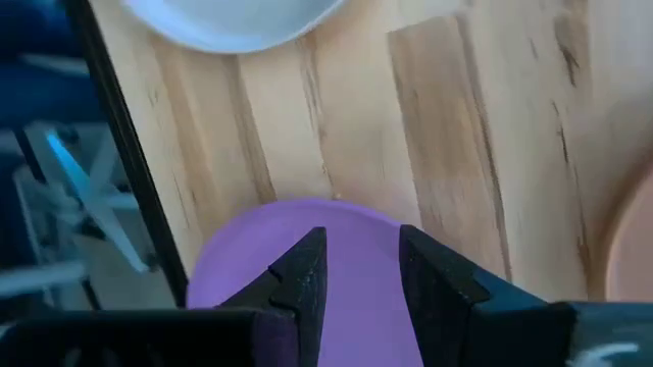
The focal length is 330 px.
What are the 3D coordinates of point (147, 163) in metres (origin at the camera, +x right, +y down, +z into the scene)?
(-0.134, -0.015, 0.240)

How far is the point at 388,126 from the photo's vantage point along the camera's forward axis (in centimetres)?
18.6

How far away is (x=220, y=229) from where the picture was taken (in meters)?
0.217

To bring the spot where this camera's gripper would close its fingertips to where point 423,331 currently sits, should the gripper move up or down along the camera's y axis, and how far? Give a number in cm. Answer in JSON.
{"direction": "down", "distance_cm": 1.8}

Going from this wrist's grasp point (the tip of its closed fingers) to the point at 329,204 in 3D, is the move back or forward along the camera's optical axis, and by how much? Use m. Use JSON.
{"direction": "forward", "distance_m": 0.088}

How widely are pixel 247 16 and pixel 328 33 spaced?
4.9 centimetres

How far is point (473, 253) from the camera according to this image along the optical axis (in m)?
0.191

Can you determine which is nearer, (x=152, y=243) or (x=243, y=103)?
(x=243, y=103)

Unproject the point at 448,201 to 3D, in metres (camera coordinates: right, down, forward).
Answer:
(0.066, 0.009, 0.188)

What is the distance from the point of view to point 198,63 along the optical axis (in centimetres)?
20.8

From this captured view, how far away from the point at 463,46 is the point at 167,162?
203 millimetres

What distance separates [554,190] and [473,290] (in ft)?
0.453

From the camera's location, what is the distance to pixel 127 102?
0.231 metres

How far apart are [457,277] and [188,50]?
8.24 inches

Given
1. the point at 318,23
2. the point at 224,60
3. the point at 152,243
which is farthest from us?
the point at 152,243

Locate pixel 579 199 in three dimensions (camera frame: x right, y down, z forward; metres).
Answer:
(0.127, 0.008, 0.168)

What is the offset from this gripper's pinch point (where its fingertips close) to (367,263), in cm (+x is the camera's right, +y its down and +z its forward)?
(1.2, 3.1, 9.8)

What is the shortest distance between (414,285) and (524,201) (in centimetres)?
12.1

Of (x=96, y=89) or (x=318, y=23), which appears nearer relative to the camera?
(x=318, y=23)

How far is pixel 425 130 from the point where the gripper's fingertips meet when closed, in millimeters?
95

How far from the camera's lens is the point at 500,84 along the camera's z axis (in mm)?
165

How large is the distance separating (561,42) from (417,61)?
0.065 m

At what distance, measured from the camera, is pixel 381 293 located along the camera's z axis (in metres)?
0.211

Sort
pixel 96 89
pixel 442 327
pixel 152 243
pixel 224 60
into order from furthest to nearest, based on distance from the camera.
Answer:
pixel 152 243, pixel 96 89, pixel 224 60, pixel 442 327

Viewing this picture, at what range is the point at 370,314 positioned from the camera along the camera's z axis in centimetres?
21.8

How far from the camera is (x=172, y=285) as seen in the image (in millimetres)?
262
